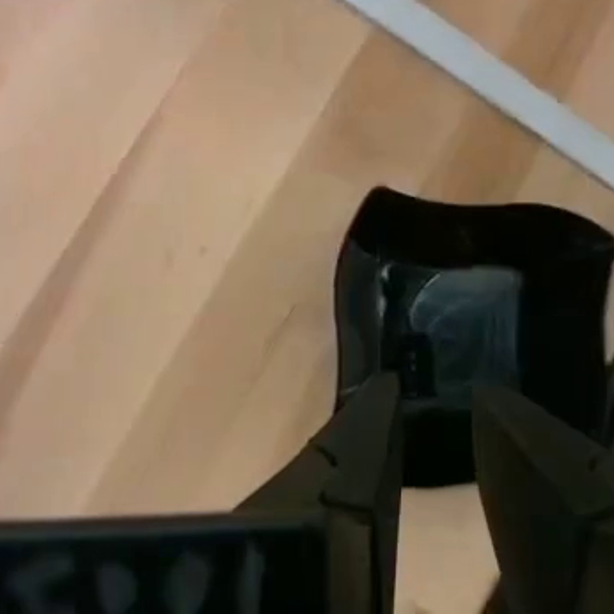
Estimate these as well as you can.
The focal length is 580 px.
Approach-axis distance from fingertips to the wavy-edged plate at 531,295, please. -> approximately 9.6 centimetres
how far left-right is the wavy-edged plate at 531,295 relative to the hand -> right: 3.9 centimetres
